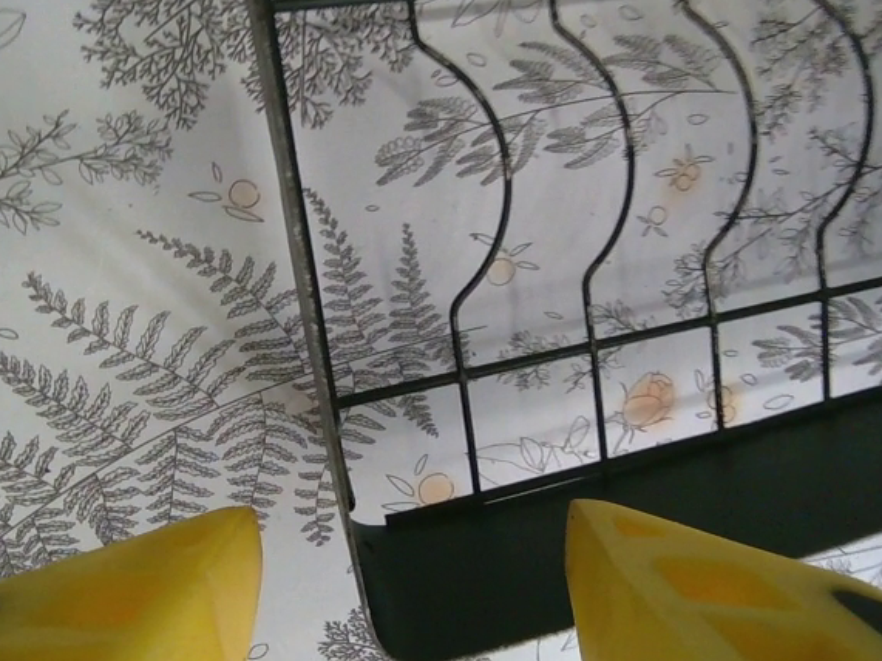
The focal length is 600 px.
What is the Euclidean distance from the gripper fingertips to the dish rack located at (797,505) in cm? Number only.
Answer:
9.8
